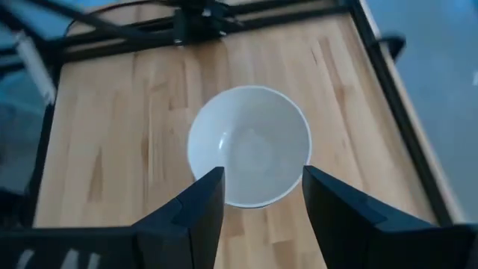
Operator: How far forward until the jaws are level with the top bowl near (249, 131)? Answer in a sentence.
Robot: The top bowl near (249, 131) lies ahead of the gripper tips, along the gripper axis, by 22.8 cm.
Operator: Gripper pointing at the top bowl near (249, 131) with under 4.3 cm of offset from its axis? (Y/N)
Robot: N.
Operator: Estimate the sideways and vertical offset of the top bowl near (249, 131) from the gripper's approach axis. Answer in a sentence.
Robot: To line the gripper up with the top bowl near (249, 131) in its own frame, it should move 0.2 cm to the left and 6.2 cm down.
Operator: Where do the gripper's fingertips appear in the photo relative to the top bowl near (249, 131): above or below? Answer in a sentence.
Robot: The gripper's fingertips appear below the top bowl near (249, 131) in the photo.
